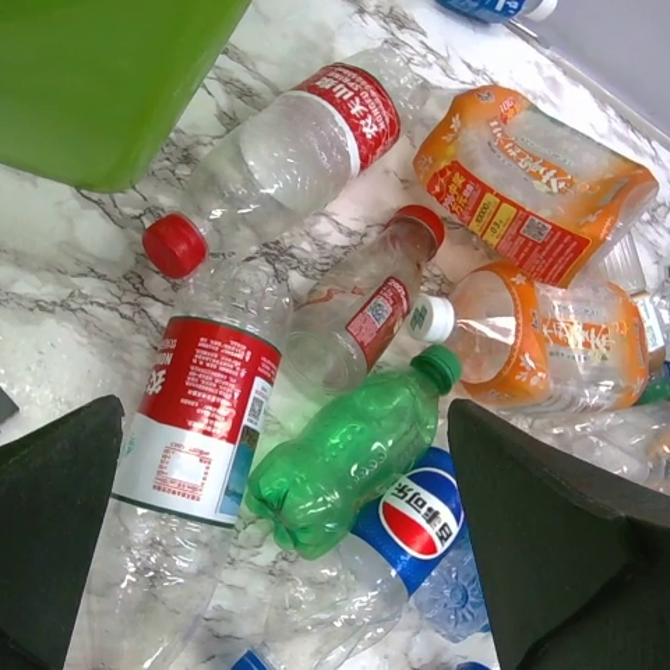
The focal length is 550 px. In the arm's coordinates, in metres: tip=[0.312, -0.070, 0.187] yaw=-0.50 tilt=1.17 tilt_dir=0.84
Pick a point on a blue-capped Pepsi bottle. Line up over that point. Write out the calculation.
Blue-capped Pepsi bottle: at (337, 603)
Going straight down, the gripper lands at: (174, 437)
Offset right in the image ~ 0.100 m
Offset up in the image ~ -0.085 m
Image right, in the arm's axes = (cos(yaw), sin(yaw)) = (cos(-0.50), sin(-0.50)) = (0.878, -0.479)
Image up, in the arm's axes = (-sin(yaw), cos(yaw)) = (0.479, 0.878)
Move = offset right * image right + offset up * image up = 0.100 * (0.878, -0.479) + (-0.085) * (0.479, 0.878) = (0.047, -0.123) m
Goal = tip + move = (0.312, -0.070) + (0.047, -0.123) = (0.359, -0.193) m
Distance to move = sqrt(0.047**2 + (-0.123)**2) = 0.132 m
Lined up before moving (within 0.02 m)? 0.132 >= 0.02, so no
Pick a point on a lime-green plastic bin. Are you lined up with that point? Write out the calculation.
Lime-green plastic bin: at (67, 91)
Going straight down, the gripper lands at: (174, 437)
Offset right in the image ~ -0.060 m
Offset up in the image ~ 0.131 m
Image right, in the arm's axes = (cos(yaw), sin(yaw)) = (cos(-0.50), sin(-0.50)) = (0.878, -0.479)
Image up, in the arm's axes = (-sin(yaw), cos(yaw)) = (0.479, 0.878)
Move = offset right * image right + offset up * image up = -0.060 * (0.878, -0.479) + 0.131 * (0.479, 0.878) = (0.010, 0.144) m
Goal = tip + move = (0.312, -0.070) + (0.010, 0.144) = (0.322, 0.074) m
Distance to move = sqrt(0.010**2 + 0.144**2) = 0.144 m
Lined up (within 0.02 m)? 0.144 >= 0.02, so no
